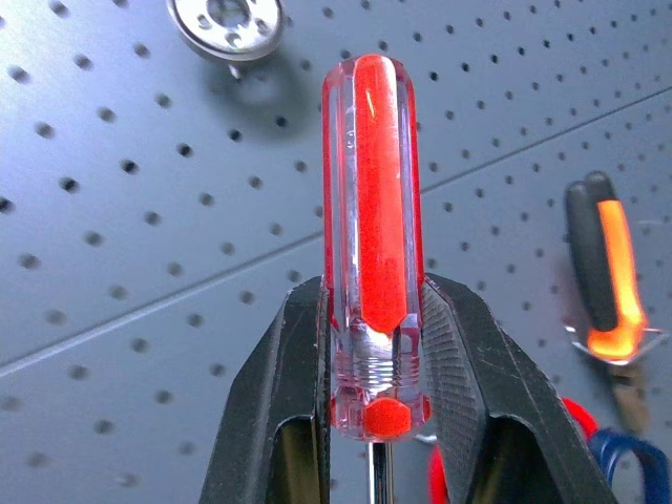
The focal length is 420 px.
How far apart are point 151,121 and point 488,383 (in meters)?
0.193

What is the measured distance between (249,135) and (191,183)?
0.038 meters

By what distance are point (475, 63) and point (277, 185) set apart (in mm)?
157

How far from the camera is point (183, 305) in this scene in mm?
195

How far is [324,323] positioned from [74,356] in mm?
153

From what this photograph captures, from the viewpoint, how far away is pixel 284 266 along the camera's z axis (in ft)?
0.694

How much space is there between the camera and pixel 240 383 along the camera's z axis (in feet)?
0.224

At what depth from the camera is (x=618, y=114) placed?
0.312 meters

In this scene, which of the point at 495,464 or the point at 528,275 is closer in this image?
the point at 495,464

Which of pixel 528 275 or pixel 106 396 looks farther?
pixel 528 275

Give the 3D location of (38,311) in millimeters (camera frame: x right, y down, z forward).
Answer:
(-127, 25, 176)

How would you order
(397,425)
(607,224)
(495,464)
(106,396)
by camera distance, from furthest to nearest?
(607,224) > (106,396) > (397,425) > (495,464)

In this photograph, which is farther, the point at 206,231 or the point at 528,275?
the point at 528,275

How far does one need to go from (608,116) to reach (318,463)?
349 millimetres

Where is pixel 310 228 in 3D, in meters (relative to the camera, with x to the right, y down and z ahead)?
(-0.012, -0.013, 0.217)

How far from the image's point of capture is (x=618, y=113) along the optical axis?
1.023 feet

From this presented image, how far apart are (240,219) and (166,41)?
95 millimetres

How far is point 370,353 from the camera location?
0.092m

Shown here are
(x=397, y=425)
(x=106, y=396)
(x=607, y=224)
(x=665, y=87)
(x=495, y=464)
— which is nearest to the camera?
(x=495, y=464)

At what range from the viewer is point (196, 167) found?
0.202 m

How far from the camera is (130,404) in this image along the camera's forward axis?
0.185m

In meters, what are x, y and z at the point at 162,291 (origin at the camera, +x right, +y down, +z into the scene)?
(-0.080, 0.017, 0.193)

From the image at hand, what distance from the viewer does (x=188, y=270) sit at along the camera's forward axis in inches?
7.76
